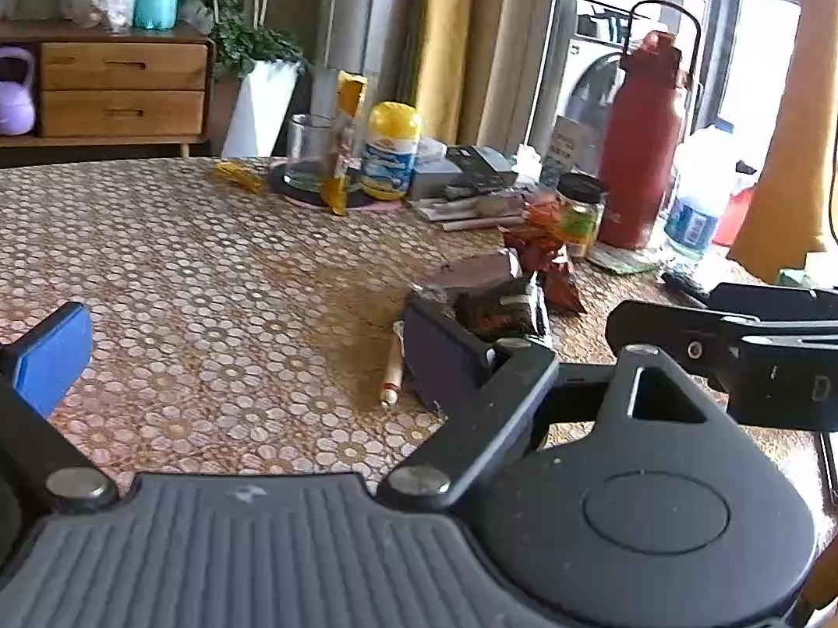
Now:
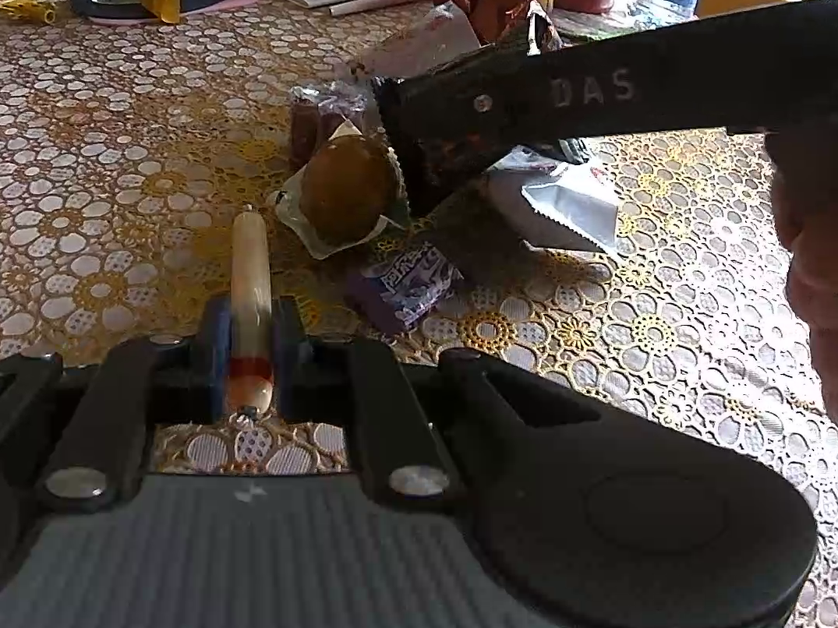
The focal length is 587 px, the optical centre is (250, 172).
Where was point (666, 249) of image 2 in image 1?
hidden
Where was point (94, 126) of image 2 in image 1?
[292, 277]
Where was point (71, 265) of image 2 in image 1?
[281, 349]
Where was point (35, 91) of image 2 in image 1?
[252, 243]
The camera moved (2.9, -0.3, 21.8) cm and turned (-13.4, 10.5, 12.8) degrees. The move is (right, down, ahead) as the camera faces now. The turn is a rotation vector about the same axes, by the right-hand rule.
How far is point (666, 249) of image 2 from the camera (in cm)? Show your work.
Same point in image 1: hidden, so can't triangulate
Depth by eye ≈ 19.9 cm
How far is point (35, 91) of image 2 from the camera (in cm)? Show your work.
Same point in image 1: (252, 243)
Lens distortion: too large to triangulate
Depth by eye ≈ 32.6 cm
